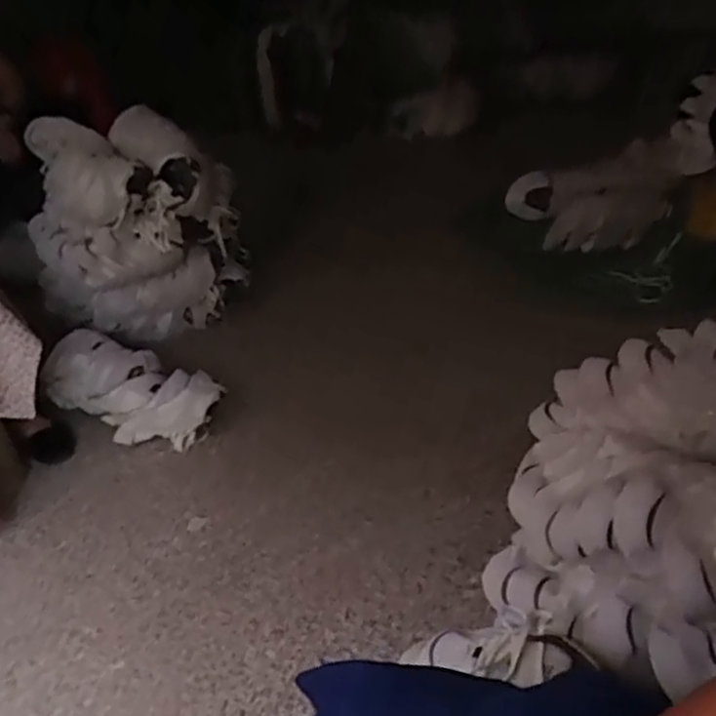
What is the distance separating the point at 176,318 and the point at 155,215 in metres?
0.255

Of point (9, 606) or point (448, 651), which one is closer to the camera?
point (448, 651)

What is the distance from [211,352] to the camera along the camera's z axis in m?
1.856

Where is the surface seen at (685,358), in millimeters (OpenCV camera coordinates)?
(417, 1, 928)

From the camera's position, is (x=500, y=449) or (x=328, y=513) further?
(x=500, y=449)

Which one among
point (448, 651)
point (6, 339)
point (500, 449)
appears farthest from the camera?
point (500, 449)

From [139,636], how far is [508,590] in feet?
1.810

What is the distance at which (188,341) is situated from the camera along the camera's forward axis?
5.974 feet

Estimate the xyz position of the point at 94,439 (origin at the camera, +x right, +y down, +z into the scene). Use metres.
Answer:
(-0.554, 0.171, 1.529)

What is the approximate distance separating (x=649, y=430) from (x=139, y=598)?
2.620 feet

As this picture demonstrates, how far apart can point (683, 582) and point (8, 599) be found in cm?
100.1

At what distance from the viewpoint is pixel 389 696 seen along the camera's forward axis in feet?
1.696

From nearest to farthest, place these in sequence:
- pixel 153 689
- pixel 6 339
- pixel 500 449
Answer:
pixel 153 689 < pixel 6 339 < pixel 500 449

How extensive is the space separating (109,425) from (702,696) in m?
1.362

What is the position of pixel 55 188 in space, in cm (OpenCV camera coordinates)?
(-69.2, -38.7, 166.5)

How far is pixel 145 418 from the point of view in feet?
4.801

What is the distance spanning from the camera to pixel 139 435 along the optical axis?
1.473 meters

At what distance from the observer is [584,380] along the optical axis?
1000 mm

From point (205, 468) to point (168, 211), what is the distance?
0.620 metres

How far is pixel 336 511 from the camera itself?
1233mm

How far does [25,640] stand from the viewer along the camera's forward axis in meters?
1.106

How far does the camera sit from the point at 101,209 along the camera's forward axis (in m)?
1.605

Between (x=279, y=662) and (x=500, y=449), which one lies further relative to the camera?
(x=500, y=449)
